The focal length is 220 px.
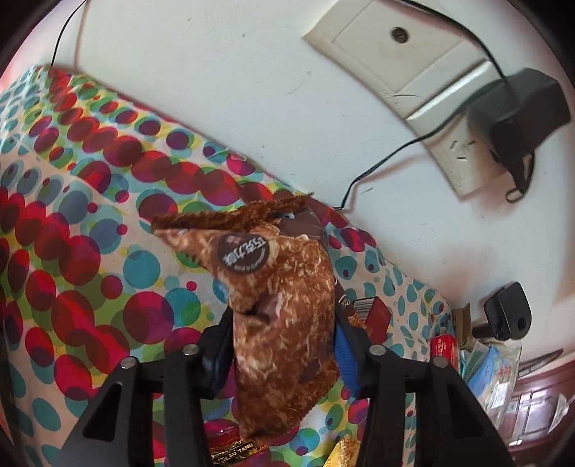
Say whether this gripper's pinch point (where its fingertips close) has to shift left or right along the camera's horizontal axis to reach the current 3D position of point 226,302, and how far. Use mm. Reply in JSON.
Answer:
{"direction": "left", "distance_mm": 37}

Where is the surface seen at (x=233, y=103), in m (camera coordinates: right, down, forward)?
(-0.038, -0.111, 0.141)

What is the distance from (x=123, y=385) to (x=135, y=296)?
69 mm

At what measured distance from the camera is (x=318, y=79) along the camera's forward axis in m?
0.111

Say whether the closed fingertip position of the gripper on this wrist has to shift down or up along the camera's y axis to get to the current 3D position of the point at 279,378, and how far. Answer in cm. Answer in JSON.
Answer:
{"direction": "down", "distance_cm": 1.9}

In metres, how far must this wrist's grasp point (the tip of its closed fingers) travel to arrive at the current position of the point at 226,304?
0.037

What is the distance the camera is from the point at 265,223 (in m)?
0.121

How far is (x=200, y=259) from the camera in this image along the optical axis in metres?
0.091

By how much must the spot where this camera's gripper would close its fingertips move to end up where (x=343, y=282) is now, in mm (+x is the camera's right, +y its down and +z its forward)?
(53, -4, 58)

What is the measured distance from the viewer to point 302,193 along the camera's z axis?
200 mm

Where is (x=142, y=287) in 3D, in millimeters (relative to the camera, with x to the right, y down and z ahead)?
(-85, 24, 111)

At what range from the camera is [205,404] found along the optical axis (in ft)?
0.339

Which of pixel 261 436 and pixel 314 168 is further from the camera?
pixel 314 168

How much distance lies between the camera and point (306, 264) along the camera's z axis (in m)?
0.097

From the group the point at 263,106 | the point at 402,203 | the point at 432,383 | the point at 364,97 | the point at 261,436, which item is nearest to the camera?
the point at 432,383

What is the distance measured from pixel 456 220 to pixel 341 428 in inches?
8.52

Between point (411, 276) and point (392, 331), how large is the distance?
0.320ft

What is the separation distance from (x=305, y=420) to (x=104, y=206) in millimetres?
208

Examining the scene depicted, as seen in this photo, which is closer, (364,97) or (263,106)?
(364,97)

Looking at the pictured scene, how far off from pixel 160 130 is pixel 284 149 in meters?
0.109

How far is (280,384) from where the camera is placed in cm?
7.9

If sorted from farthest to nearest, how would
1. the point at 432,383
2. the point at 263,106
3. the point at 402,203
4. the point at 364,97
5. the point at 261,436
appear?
the point at 402,203, the point at 263,106, the point at 364,97, the point at 261,436, the point at 432,383

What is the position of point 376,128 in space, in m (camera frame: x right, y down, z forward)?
(0.065, -0.083, 0.128)

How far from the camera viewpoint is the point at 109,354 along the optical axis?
0.086 meters

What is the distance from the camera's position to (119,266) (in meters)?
0.107

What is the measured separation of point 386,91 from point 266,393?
0.565ft

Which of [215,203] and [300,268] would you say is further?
[215,203]
